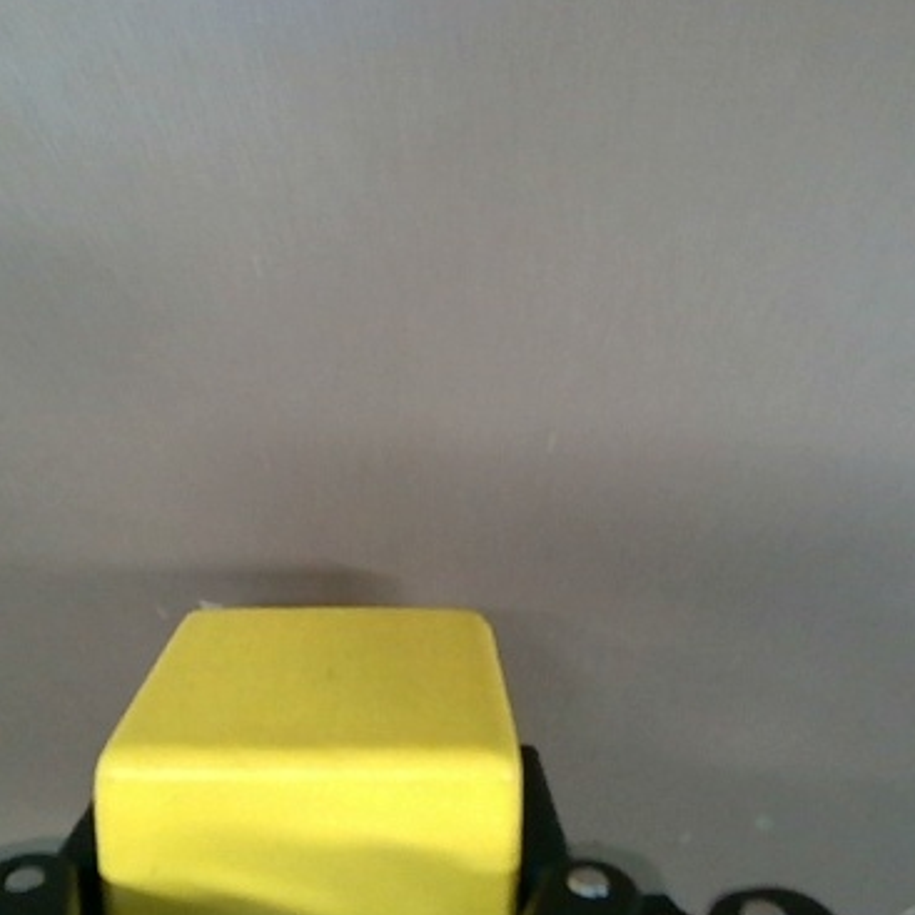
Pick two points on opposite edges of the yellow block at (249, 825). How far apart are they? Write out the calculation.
Physical size ≈ 5.1 cm
Edges: (98, 825), (519, 825)
Size in pixels = 519 - 98 = 421 px
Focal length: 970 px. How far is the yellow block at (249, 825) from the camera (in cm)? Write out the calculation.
Distance = focal length · physical size / size in pixels = 970 · 5.1 / 421 = 11.8 cm
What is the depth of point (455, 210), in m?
0.167
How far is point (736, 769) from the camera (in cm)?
18.7
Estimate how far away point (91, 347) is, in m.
0.172
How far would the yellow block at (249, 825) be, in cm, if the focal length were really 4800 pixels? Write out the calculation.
Distance = focal length · physical size / size in pixels = 4800 · 5.1 / 421 = 58.1 cm
